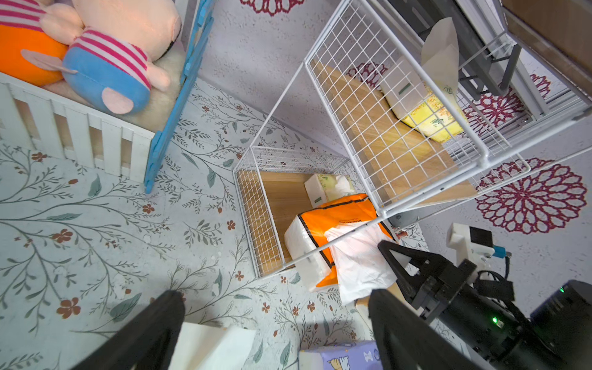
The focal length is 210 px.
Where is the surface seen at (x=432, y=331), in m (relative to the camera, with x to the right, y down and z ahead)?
(0.048, 0.044, 0.065)

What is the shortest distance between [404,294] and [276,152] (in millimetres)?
365

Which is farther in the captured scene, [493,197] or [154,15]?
[493,197]

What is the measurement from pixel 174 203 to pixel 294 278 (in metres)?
0.240

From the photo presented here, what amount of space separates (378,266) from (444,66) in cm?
27.5

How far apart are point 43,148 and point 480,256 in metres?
0.596

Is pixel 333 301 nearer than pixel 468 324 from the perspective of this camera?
No

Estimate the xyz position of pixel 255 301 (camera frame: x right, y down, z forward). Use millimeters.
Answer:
(-41, 173, 324)

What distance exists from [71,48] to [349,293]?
17.53 inches

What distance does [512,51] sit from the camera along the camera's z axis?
0.437 meters

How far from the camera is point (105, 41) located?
23.8 centimetres

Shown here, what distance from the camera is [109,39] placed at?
24.0cm

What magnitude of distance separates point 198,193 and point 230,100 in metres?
0.265

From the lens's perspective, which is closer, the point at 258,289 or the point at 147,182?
the point at 147,182

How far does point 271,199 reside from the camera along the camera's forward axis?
42.6 cm

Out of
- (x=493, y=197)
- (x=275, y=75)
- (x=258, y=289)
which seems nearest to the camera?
(x=258, y=289)

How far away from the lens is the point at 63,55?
242 mm

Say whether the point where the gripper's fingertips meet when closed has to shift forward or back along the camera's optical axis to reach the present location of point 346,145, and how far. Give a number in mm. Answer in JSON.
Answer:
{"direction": "forward", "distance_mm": 105}

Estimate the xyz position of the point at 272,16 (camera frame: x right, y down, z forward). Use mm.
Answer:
(-19, -327, 434)

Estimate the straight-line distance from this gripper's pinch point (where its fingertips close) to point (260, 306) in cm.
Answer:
26.5

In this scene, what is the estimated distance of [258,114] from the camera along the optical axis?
551 millimetres

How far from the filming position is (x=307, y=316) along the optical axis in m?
0.359

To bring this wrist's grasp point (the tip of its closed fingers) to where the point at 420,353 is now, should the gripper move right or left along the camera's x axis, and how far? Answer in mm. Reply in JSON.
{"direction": "right", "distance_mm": 42}

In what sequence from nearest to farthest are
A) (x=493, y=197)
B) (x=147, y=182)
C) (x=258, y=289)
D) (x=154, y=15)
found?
(x=154, y=15)
(x=147, y=182)
(x=258, y=289)
(x=493, y=197)

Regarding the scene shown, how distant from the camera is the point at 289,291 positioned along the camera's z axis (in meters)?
0.362

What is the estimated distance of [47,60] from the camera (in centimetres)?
22.8

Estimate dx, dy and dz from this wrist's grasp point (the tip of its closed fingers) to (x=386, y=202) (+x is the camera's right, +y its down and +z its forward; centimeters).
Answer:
(8.9, -3.5, 8.1)
